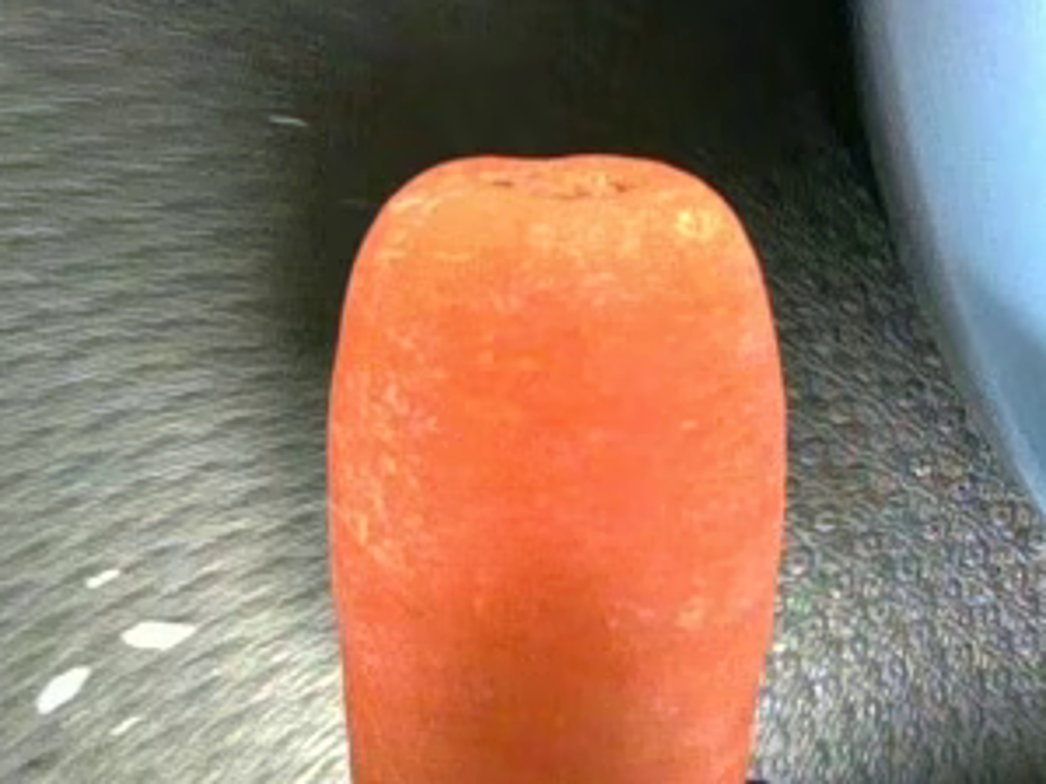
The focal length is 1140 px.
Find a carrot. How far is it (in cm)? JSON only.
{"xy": [561, 365], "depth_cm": 7.3}
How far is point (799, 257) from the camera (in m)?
0.144
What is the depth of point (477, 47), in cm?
13.8
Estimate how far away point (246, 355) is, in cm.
14.2
